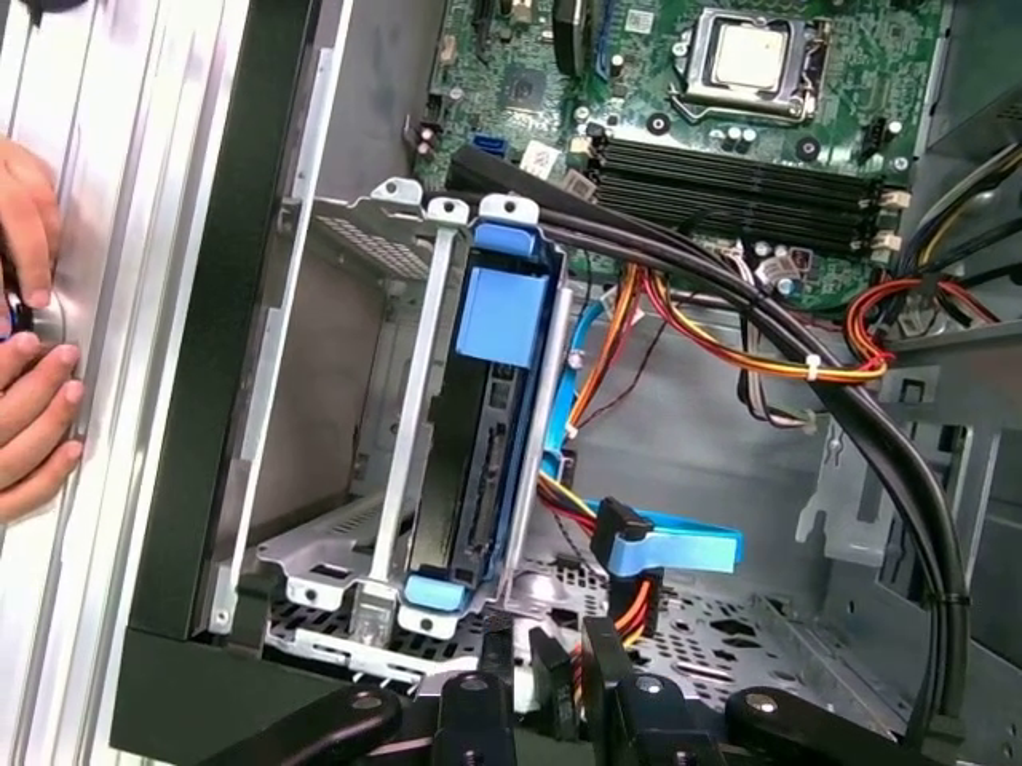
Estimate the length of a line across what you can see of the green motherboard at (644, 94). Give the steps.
Actual size ≈ 24.5 cm
Opposite edges: (431, 94), (925, 94)
Apparent size = 925 − 431 = 494 px
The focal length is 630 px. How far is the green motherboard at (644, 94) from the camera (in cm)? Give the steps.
Distance from the camera = focal length × actual size ÷ apparent size = 630 × 24.5 ÷ 494 = 31.2 cm
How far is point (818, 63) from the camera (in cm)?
30.9
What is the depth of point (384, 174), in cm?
29.9
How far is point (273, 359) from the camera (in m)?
0.179
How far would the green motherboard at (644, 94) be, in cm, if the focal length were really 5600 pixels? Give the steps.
Distance from the camera = focal length × actual size ÷ apparent size = 5600 × 24.5 ÷ 494 = 277.7 cm
